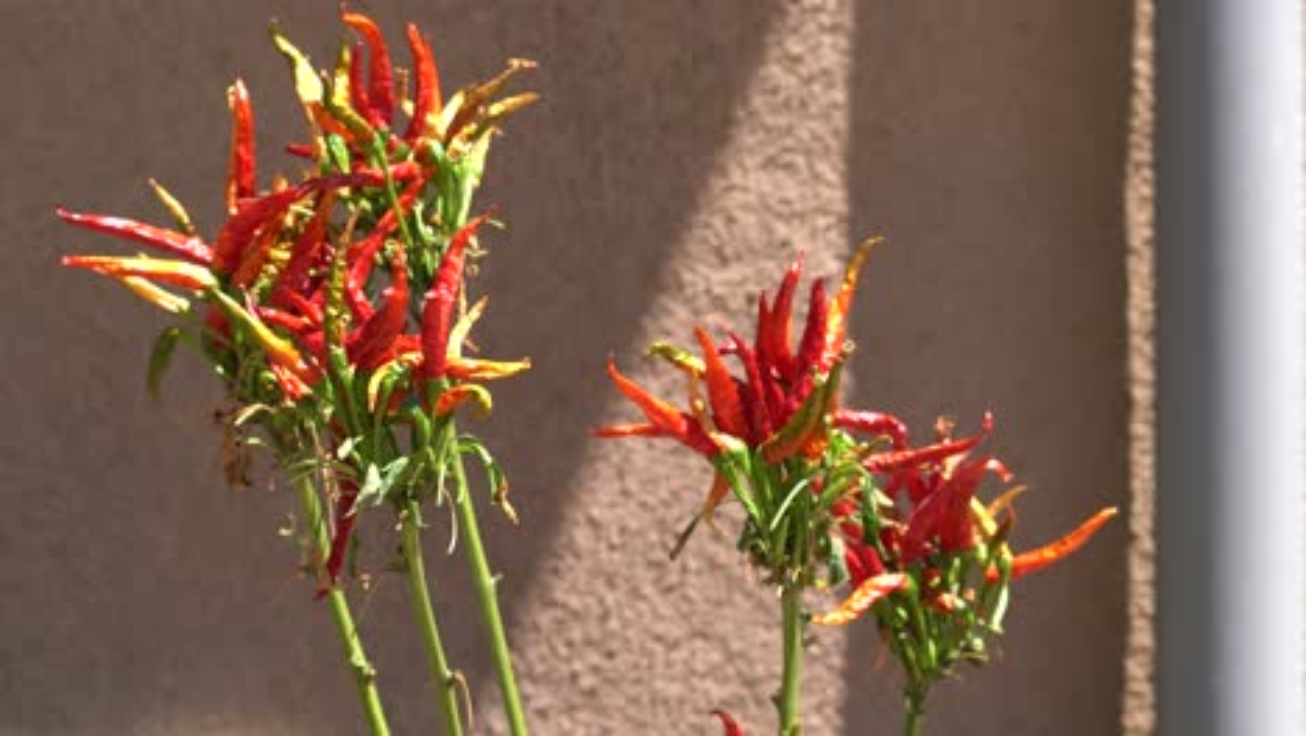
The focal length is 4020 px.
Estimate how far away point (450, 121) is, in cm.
144.5
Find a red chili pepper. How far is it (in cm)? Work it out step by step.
Position in the image: (272, 210)
Edges: (213, 249), (372, 174)
Size in the image = sqrt((372 - 213)^2 + (249 - 174)^2) = 176 px
Actual size ≈ 5.9 cm
Distance = focal length * actual size / size in the image = 4020 * 5.9 / 176 = 134.8 cm
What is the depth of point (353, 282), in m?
1.362
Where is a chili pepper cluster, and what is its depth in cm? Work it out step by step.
Position in the image: (339, 280)
Edges: (322, 581), (366, 18)
Size in the image = sqrt((366 - 322)^2 + (581 - 18)^2) = 565 px
Actual size ≈ 19.1 cm
Distance = focal length * actual size / size in the image = 4020 * 19.1 / 565 = 135.9 cm
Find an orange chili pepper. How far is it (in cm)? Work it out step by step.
Position in the image: (1056, 547)
Edges: (989, 578), (1114, 514)
Size in the image = sqrt((1114 - 989)^2 + (578 - 514)^2) = 140 px
Actual size ≈ 5.2 cm
Distance = focal length * actual size / size in the image = 4020 * 5.2 / 140 = 149.3 cm
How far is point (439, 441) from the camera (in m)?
1.355
